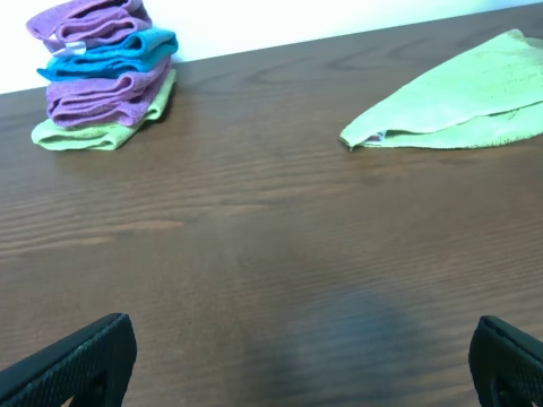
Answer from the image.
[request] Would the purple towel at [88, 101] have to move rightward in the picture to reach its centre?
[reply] yes
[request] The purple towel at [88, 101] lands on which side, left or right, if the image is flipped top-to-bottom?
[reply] left
